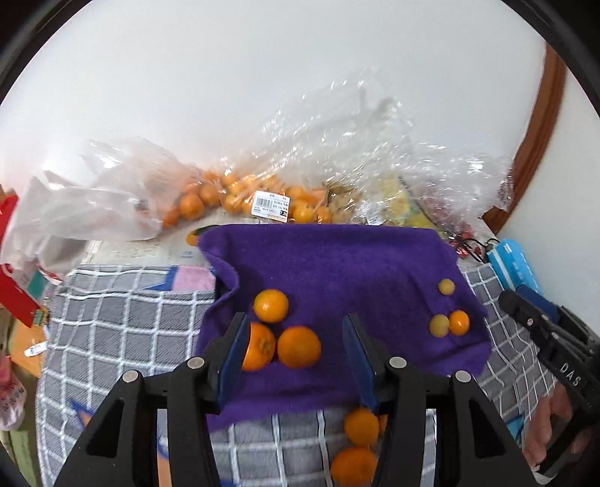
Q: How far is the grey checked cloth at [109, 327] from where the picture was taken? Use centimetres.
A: 19.0cm.
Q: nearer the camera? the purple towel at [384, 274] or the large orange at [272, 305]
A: The large orange.
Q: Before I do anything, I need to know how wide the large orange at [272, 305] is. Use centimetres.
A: 3.5cm.
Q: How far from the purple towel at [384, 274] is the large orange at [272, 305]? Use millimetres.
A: 165mm.
